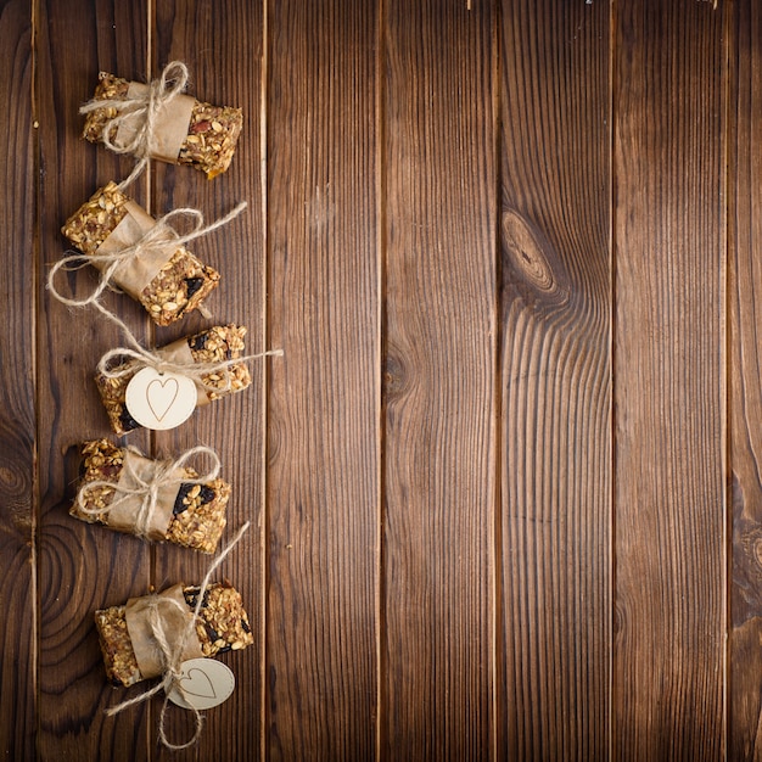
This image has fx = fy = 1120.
How much distance separates the camera from the point at <420, 627>?
Answer:
~27.6 inches.
What's the camera's distance to the twine bow near <174, 653>?
Answer:
~26.1 inches.
From this vantage point, how far off is the round paper tag near <161, 398>?
Answer:
~26.0 inches.
So how far away from us is the point at <404, 38> in this picture?
Answer:
~27.6 inches.
Find the distance between the twine knot near <135, 252> and the camera.
Answer:
~25.7 inches.
What is the distance between the round paper tag near <161, 398> and the twine knot near <135, 252>, measured point to point?
Answer:
~3.4 inches.
Camera distance of the point at <621, 39>?
Answer:
~27.9 inches.
